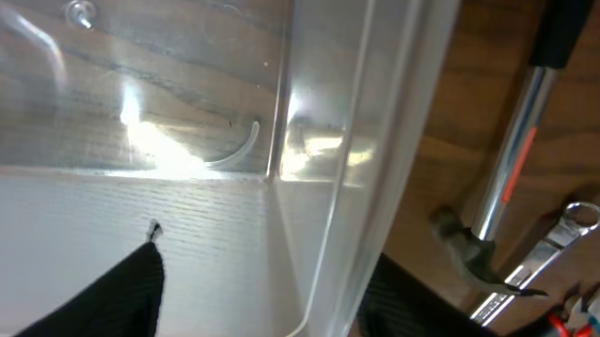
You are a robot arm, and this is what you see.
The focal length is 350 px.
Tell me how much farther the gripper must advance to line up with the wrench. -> 3 in
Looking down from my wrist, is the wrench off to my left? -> no
